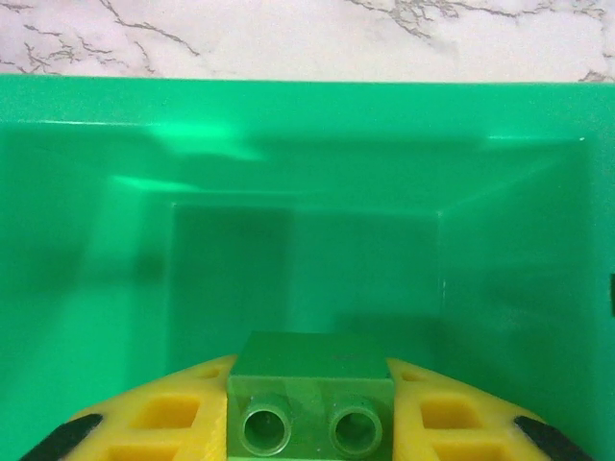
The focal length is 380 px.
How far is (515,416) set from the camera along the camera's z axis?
6.4 centimetres

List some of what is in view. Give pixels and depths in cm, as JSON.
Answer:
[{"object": "green two-stud lego", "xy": [309, 399], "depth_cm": 6.9}]

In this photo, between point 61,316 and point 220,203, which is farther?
point 220,203

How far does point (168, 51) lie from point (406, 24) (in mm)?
94

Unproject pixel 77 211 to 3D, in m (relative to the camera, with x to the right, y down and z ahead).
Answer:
(-0.054, -0.005, 0.088)

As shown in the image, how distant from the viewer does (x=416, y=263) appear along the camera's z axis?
0.134 meters

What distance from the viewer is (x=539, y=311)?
0.242 ft

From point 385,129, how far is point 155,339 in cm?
10.8

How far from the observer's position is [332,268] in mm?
136

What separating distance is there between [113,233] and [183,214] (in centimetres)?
3.7

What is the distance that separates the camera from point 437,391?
0.072 m

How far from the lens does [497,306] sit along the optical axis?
0.093 metres

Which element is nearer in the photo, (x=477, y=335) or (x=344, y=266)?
(x=477, y=335)

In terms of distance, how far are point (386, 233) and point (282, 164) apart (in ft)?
0.206

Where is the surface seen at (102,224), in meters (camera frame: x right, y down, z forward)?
(-0.053, -0.002, 0.098)

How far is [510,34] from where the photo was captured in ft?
0.471

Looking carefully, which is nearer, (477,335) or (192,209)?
(477,335)

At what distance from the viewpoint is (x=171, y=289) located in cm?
13.7
